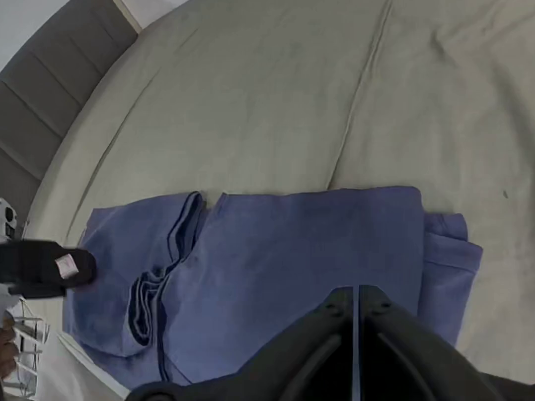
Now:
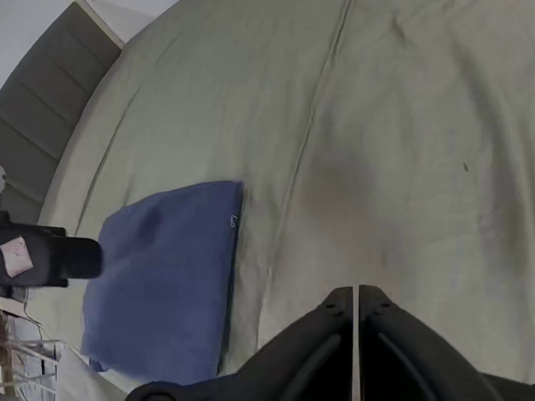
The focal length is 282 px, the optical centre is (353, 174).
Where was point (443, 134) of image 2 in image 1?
[484, 158]
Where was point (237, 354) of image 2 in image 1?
hidden
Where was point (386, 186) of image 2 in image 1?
[426, 206]
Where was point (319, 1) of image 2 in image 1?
[354, 8]
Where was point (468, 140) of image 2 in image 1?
[508, 166]
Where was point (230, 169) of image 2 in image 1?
[255, 171]
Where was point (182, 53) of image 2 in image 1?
[205, 45]
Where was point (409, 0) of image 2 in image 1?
[448, 18]
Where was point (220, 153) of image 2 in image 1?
[245, 153]
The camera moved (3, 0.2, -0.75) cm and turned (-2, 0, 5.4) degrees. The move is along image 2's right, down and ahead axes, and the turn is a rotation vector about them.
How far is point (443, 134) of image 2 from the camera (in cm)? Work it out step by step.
Match in image 1: (484, 158)
Lens distortion: too large to triangulate
Estimated depth ≈ 21.0 cm
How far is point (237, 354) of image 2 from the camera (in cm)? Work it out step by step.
Match in image 1: hidden, so can't triangulate
Estimated depth ≈ 17.3 cm
